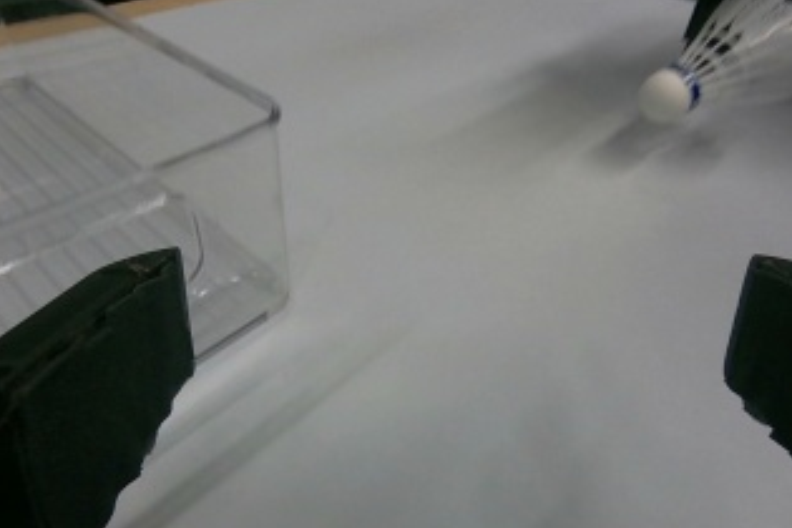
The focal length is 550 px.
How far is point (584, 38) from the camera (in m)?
0.450
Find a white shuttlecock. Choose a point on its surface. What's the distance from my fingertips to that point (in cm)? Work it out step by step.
Where the fingertips would meet: at (453, 288), depth ≈ 11.4 cm
White shuttlecock: at (742, 64), depth ≈ 27.0 cm
Forward = object depth − fingertip depth = 27.0 − 11.4 = 15.6 cm
Right of the fingertips ≈ 15.8 cm
Down from the fingertips ≈ -10.1 cm
Total distance = √(forward² + right² + down²) = √(15.6² + 15.8² + (-10.1)²) = 24.4 cm
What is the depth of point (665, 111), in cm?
27.4
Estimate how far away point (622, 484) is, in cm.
16.6
